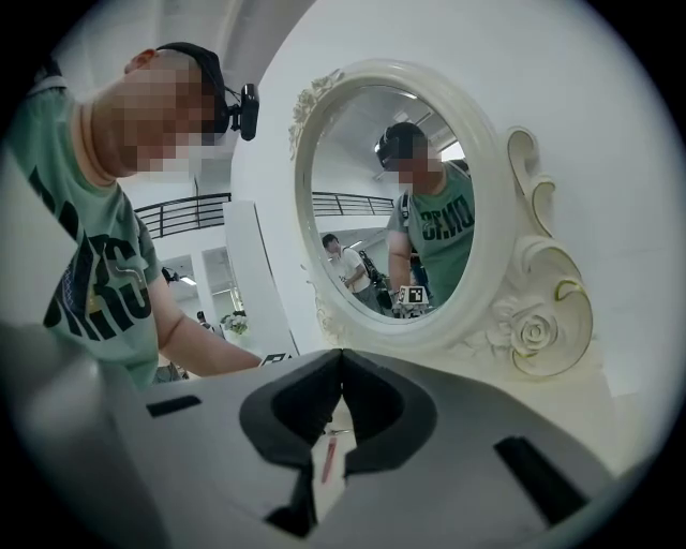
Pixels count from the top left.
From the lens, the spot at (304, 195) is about 19.4 inches away.
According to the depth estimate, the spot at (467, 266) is 7.0 inches from the camera.
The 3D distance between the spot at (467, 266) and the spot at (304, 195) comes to 19.3 inches.
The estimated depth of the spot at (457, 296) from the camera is 7.8 inches.
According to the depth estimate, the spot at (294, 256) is 26.7 inches from the camera.
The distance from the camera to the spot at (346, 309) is 17.7 inches.
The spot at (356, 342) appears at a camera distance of 17.1 inches.
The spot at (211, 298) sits 95.4 inches from the camera.
